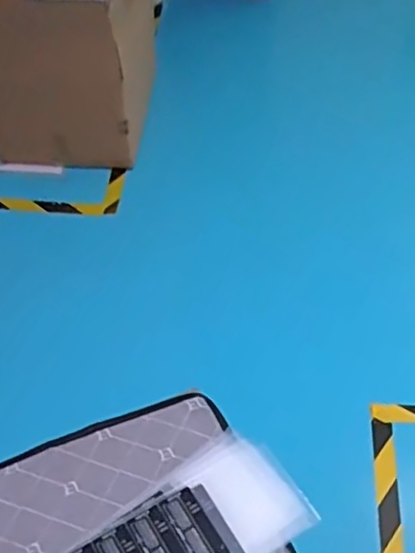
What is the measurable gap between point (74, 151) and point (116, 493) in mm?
1117

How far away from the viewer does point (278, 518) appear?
2.117 feet

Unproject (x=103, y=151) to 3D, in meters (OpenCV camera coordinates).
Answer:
(-0.244, -0.291, 1.619)

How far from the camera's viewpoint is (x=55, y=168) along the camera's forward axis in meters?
1.68

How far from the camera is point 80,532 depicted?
65.4 cm

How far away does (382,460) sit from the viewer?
1.17 m

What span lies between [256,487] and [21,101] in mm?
1226

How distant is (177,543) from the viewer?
62.3 cm

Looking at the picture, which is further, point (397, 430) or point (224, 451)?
point (397, 430)

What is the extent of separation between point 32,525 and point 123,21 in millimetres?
1130

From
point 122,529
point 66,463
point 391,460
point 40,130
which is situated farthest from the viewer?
point 40,130

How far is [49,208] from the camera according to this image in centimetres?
163.6

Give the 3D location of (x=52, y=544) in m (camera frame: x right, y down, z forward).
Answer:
(-0.155, 0.267, 0.649)

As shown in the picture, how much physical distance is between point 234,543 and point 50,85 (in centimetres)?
125.4

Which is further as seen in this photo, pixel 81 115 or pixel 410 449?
pixel 81 115

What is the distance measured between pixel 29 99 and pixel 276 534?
1.26m

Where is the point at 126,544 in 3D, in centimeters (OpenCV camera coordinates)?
(-7.7, 25.7, 62.4)

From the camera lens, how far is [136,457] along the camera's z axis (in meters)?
0.70

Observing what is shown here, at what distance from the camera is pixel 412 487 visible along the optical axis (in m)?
1.16

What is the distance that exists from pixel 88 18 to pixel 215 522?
1.19 m

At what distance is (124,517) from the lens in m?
0.64

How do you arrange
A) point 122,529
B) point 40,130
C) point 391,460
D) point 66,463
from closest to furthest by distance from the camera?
point 122,529, point 66,463, point 391,460, point 40,130

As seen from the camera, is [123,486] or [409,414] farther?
[409,414]
